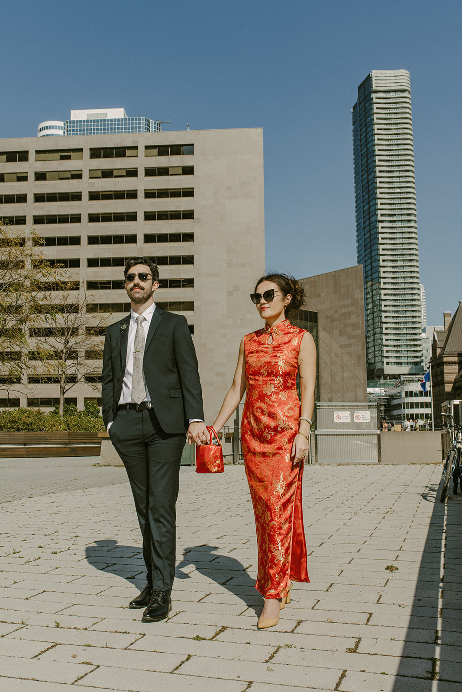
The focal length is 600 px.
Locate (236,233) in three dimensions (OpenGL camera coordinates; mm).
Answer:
(520, 11288, -59656)

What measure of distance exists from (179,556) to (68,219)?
63.3 metres

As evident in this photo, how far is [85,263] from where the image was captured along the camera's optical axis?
2498 inches

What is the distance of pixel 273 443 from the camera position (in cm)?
383

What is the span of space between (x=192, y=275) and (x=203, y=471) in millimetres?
57318

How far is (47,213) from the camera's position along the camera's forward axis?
64.4 metres

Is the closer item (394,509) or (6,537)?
(6,537)

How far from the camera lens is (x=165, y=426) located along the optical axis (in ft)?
12.6

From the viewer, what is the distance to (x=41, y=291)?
31.2 m

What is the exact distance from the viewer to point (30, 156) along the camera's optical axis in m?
65.1

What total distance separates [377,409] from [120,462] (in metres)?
7.67

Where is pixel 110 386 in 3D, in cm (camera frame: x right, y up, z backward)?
(-83, -28, -411)

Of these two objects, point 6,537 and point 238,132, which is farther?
point 238,132

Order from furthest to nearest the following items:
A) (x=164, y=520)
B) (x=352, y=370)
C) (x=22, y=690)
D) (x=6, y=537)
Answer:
(x=352, y=370), (x=6, y=537), (x=164, y=520), (x=22, y=690)

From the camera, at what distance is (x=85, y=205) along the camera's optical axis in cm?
6394

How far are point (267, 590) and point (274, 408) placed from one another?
3.64ft

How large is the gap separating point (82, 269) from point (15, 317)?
1523 inches

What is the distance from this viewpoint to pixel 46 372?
34469 millimetres

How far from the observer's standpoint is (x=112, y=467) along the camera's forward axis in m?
16.5

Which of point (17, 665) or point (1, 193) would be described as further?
point (1, 193)

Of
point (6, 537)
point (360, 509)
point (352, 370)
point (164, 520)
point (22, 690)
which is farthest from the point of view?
point (352, 370)

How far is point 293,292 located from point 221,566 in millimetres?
2486

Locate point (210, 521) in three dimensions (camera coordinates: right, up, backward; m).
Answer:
(-0.26, -2.22, -7.50)
